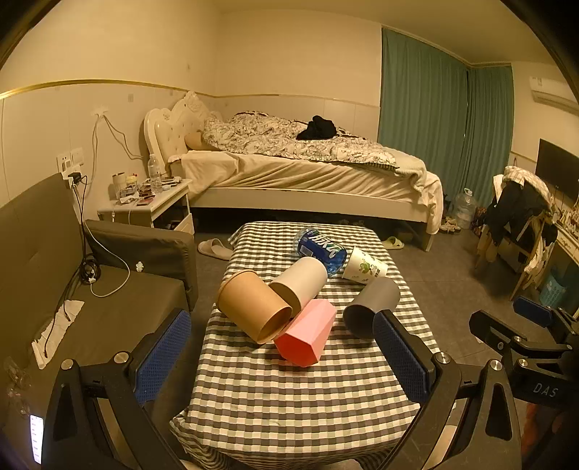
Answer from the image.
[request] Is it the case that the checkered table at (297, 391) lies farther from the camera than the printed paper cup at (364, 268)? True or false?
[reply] False
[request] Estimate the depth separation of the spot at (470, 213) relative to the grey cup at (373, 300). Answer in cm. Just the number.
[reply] 155.5
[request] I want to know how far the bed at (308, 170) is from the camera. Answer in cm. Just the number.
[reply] 130.2
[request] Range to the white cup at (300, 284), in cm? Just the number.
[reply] 35.0
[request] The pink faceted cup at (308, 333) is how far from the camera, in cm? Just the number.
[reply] 27.0
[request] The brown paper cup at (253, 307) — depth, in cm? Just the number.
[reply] 29.2
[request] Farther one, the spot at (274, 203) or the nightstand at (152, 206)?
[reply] spot at (274, 203)
